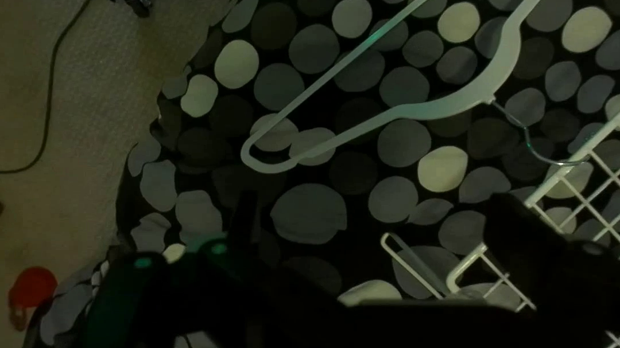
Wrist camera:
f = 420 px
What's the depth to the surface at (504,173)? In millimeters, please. The depth is 471 millimeters.
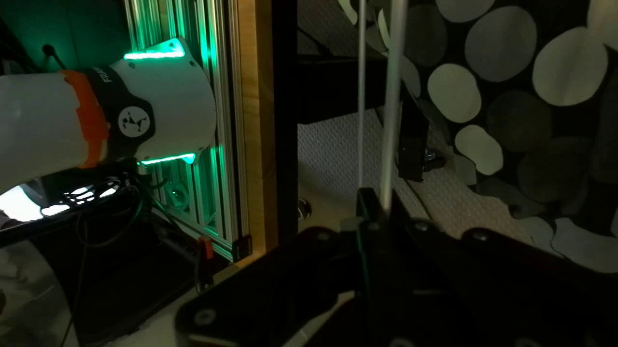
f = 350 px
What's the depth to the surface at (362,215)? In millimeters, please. The depth is 147 millimeters.
